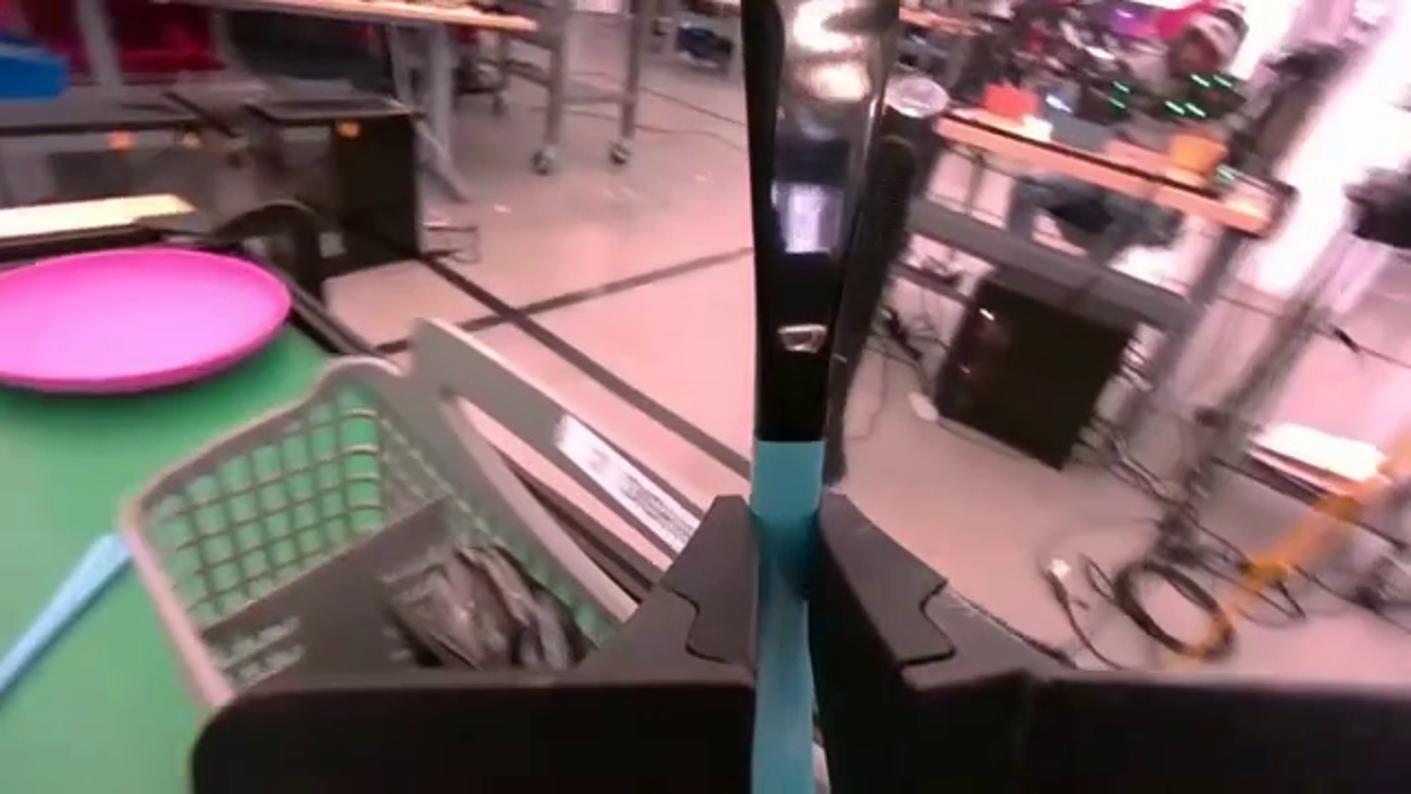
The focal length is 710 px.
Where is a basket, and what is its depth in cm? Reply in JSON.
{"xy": [300, 506], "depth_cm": 28.7}
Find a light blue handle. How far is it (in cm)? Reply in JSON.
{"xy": [785, 488], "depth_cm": 9.2}
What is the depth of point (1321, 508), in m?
2.127
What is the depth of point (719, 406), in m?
2.216
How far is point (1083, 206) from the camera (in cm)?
244.5
